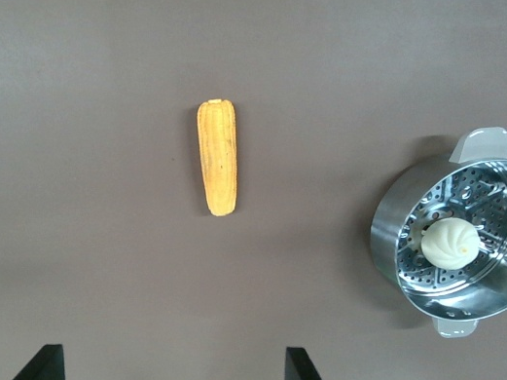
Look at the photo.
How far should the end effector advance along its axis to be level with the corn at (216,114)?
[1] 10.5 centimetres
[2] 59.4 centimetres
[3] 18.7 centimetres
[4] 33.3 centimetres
4
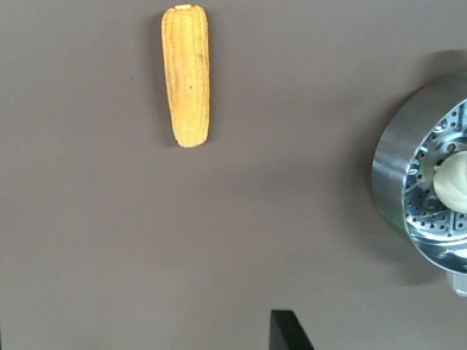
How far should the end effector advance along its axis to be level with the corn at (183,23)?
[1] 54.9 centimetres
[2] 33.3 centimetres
2
